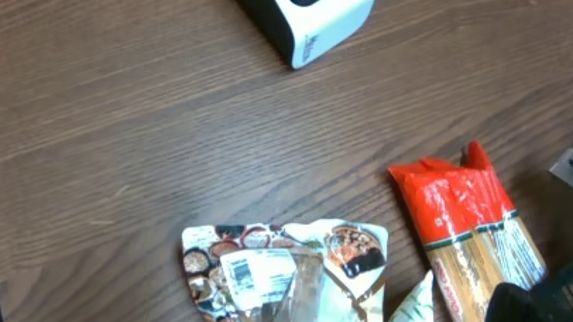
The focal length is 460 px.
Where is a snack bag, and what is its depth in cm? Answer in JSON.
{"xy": [285, 281], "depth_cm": 31.4}
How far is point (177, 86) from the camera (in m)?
0.39
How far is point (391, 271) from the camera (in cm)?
36.6
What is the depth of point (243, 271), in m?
0.31
